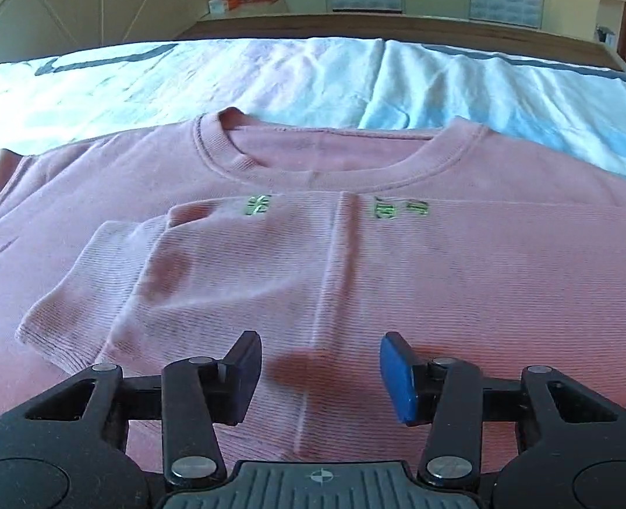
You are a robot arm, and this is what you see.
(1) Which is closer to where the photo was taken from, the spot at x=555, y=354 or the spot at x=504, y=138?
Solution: The spot at x=555, y=354 sits closer.
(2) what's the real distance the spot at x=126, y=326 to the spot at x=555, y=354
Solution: Close to 18.5 centimeters.
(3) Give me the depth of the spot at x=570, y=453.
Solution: Close to 5.5 centimeters.
